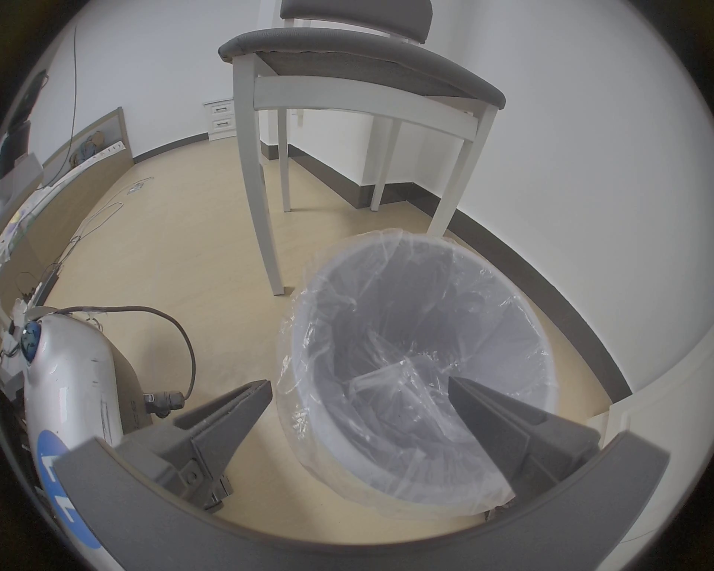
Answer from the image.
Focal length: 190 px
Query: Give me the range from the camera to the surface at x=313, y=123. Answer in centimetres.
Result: ~73.5 centimetres
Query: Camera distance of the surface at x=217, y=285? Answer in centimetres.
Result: ~40.3 centimetres
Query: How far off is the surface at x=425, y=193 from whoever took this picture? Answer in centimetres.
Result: ~74.6 centimetres
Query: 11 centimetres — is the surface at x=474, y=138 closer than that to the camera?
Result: no
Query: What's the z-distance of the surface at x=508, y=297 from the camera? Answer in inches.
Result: ~7.1 inches
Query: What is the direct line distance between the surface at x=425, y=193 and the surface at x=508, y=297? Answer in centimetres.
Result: ~71.0 centimetres
